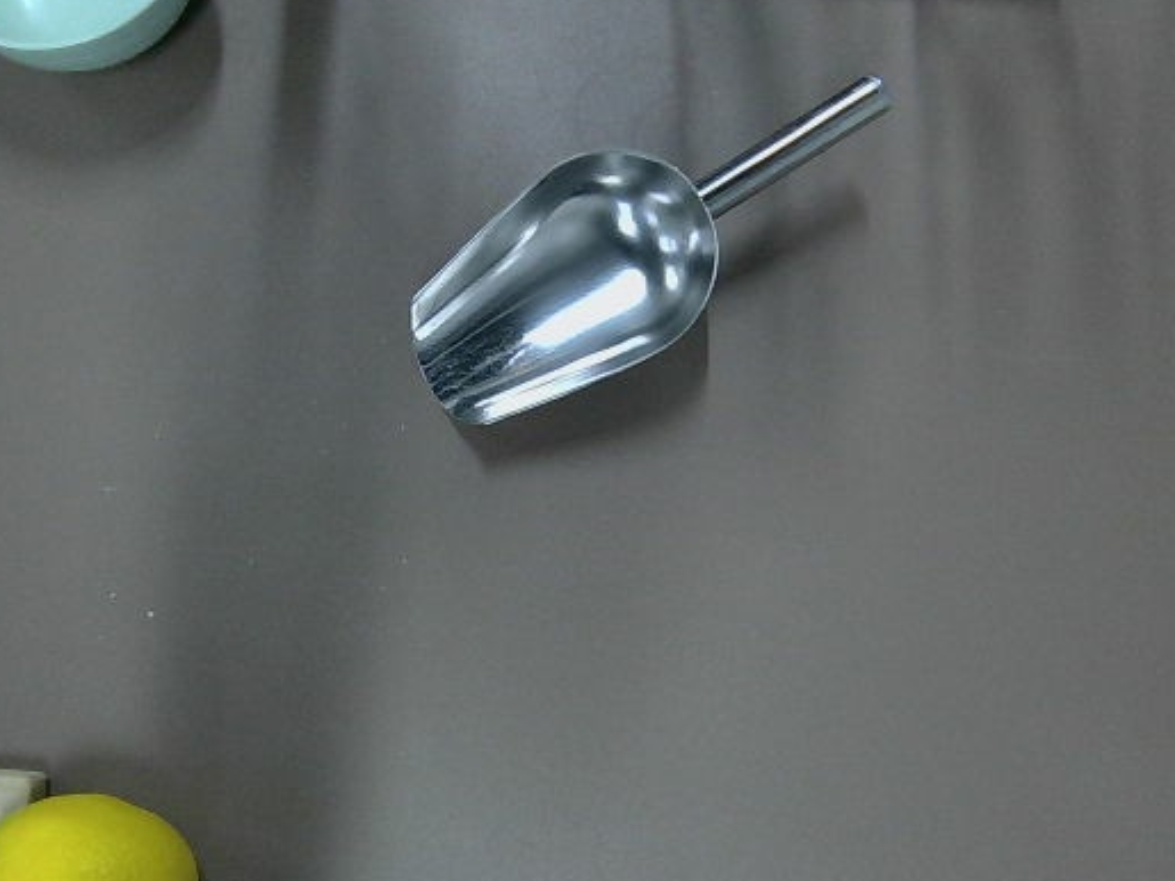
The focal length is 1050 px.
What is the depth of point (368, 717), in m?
0.477
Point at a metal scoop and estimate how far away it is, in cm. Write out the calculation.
Location: (592, 272)
Opposite edges: (590, 154), (706, 298)
Size in pixels = √((706 − 590)² + (298 − 154)²) = 185 px
Actual size ≈ 8.4 cm
Depth = focal length × actual size ÷ size in pixels = 1050 × 8.4 ÷ 185 = 47.7 cm
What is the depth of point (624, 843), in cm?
46.9
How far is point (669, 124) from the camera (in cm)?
51.9
